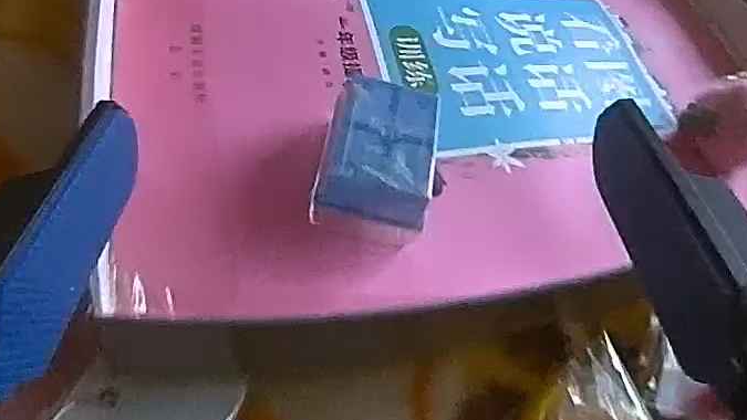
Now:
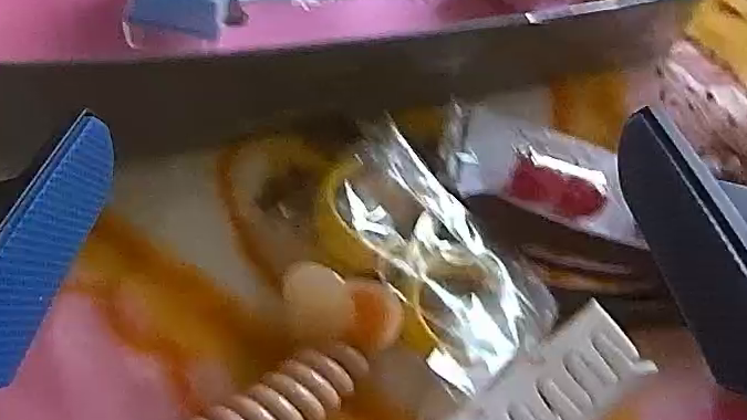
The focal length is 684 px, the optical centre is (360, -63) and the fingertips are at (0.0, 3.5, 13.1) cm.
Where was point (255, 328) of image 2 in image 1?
out of view
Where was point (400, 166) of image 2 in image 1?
[611, 394]
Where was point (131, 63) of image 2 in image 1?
[334, 318]
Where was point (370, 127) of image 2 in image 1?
[582, 343]
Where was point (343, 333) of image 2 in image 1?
out of view
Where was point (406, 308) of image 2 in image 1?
out of view
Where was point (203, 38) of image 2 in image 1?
[405, 230]
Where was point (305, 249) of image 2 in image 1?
out of view
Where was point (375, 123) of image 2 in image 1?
[589, 341]
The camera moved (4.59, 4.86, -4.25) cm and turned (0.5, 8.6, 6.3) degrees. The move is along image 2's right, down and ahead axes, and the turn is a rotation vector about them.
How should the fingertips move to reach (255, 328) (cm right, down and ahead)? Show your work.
Same point in image 1: out of view, so can't triangulate
Estimated depth: about 15.5 cm
Right of the camera: about -2.7 cm
Down from the camera: about 10.2 cm
Offset = (right, down, depth) - fingertips = (-2.7, 10.2, 15.5) - (0.0, 3.5, 13.1) = (-2.7, 6.7, 2.4) cm
Would closing now pinch that exact spot? no
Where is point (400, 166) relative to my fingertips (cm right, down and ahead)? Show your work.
Same point in image 1: (611, 394)
Lens distortion: too large to triangulate
Estimated depth: about 19.4 cm
Right of the camera: about 1.2 cm
Down from the camera: about 6.8 cm
Offset = (right, down, depth) - fingertips = (1.2, 6.8, 19.4) - (0.0, 3.5, 13.1) = (1.2, 3.3, 6.3) cm
Would closing now pinch that exact spot? no
